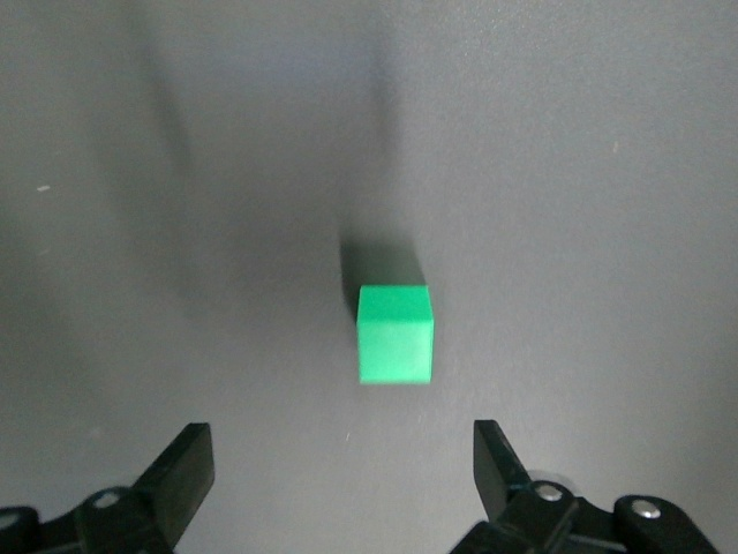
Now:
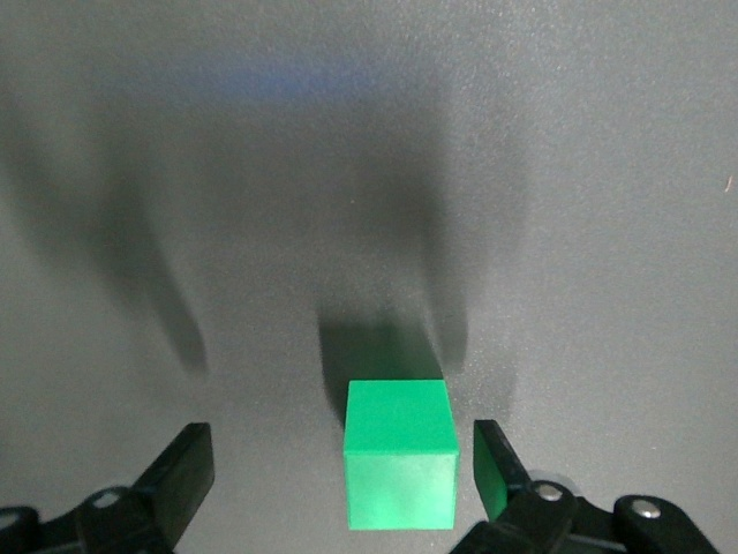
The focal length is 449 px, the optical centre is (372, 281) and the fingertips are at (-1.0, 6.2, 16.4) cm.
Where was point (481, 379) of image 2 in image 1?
[453, 285]
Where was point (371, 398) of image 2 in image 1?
[376, 296]
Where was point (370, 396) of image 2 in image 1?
[375, 295]
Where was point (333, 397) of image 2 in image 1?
[349, 299]
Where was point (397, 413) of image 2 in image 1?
[394, 302]
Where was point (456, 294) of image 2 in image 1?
[435, 223]
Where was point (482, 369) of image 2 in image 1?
[453, 279]
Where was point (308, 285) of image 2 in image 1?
[332, 215]
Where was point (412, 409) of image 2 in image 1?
[404, 300]
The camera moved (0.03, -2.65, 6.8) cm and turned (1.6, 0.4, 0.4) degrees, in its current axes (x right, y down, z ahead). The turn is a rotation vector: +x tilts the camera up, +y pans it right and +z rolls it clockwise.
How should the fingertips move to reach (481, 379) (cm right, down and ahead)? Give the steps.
In image 1: (453, 285)
Lens distortion: small
With the camera's turn undone = (453, 285) rotated by (-1.6, -0.4, -0.4) degrees = (450, 297)
Disparity in y = 297 - 379 = -82 px
Pixels from centre = 297 - 281 = 16 px
Depth = (focal length * move down - pixels from centre * move ahead) / disparity = (449 * (-2.65) - 16 * 6.8) / (-82) = (-1189.85 - 108.8) / (-82) = -1298.65 / (-82) = 15.8 cm
Right of the camera = (x - centre x) * depth / focal length = (481 - 372) * 15.8 / 449 = 3.8 cm
Down from the camera = (y - centre y) * depth / focal length = (379 - 281) * 15.8 / 449 = 3.4 cm
From the fingertips = (right, down, depth) - fingertips = (3.8, 3.4, 15.8) - (-1.0, 6.2, 16.4) = (4.8, -2.8, -0.6) cm
Between the fingers? no
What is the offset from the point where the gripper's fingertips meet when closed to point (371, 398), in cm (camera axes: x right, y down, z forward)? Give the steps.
In image 1: (376, 296)
Lens distortion: small
With the camera's turn undone = (376, 296) rotated by (-1.6, -0.4, -0.4) degrees = (373, 309)
Disparity in y = 309 - 398 = -89 px
Pixels from centre = 309 - 281 = 28 px
Depth = (focal length * move down - pixels from centre * move ahead) / disparity = (449 * (-2.65) - 28 * 6.8) / (-89) = (-1189.85 - 190.4) / (-89) = -1380.25 / (-89) = 15.5 cm
Right of the camera = (x - centre x) * depth / focal length = (371 - 372) * 15.5 / 449 = 0.0 cm
Down from the camera = (y - centre y) * depth / focal length = (398 - 281) * 15.5 / 449 = 4.0 cm
From the fingertips = (right, down, depth) - fingertips = (0.0, 4.0, 15.5) - (-1.0, 6.2, 16.4) = (1.0, -2.2, -0.9) cm
Between the fingers? no
